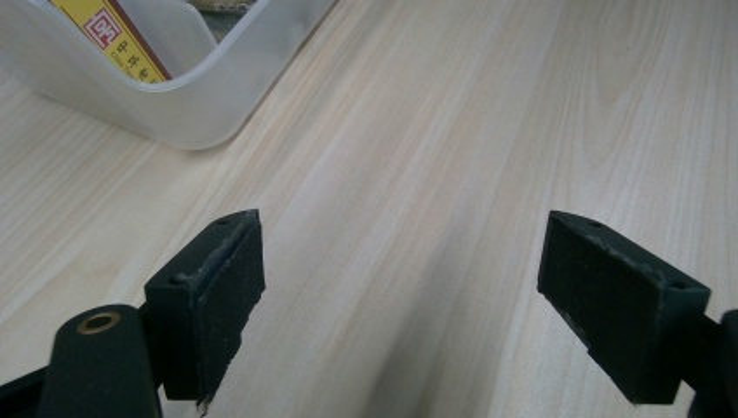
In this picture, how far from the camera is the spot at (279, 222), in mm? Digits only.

166

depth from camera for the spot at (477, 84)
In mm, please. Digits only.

200

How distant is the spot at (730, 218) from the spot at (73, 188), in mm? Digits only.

295

